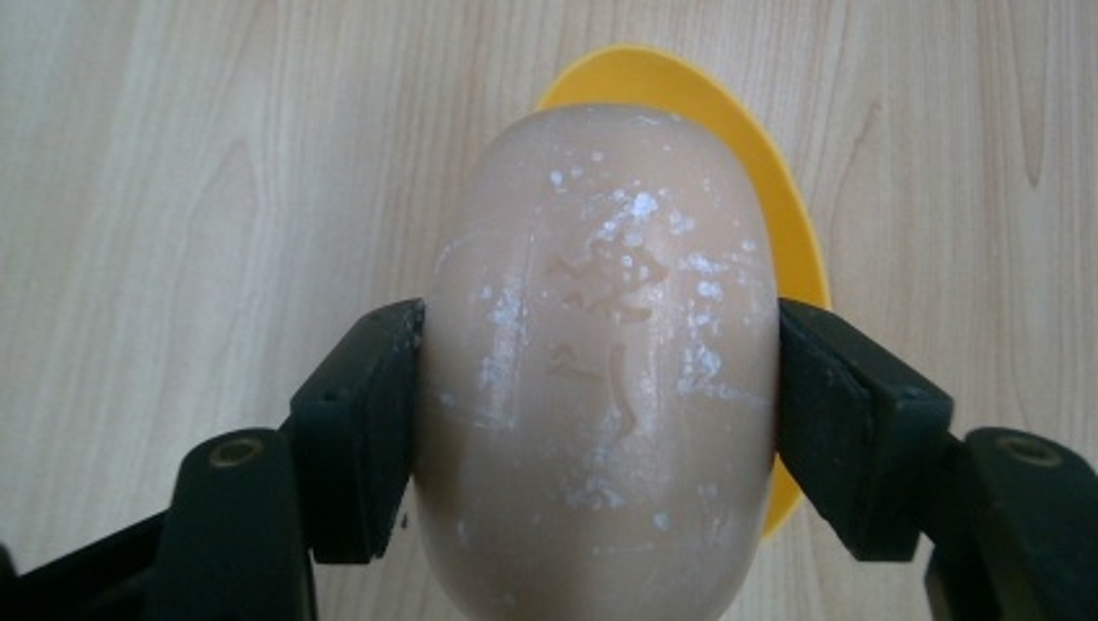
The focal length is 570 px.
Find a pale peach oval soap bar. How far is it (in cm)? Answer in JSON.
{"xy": [599, 353], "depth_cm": 7.2}
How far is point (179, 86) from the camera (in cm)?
20.3
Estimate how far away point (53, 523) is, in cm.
18.0
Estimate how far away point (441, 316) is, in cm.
8.1
